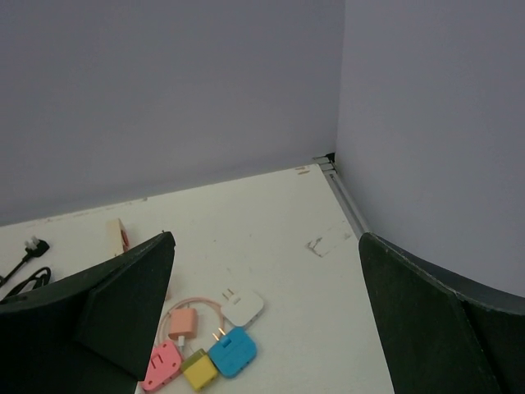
Prompt: Set the gripper width for the white plug @ (243, 308): how wide is it in cm?
Response: 6.3

Prompt: At what distance from the camera does the white plug @ (243, 308) appear in cm?
Response: 56.0

